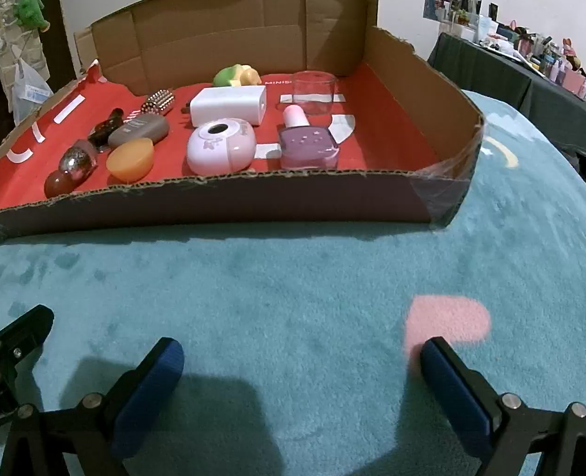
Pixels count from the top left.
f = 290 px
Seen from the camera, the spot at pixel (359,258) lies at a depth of 136 millimetres.
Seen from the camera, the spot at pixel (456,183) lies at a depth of 114 millimetres.
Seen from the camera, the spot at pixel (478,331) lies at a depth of 106 millimetres.
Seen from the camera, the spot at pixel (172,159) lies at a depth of 194 millimetres.
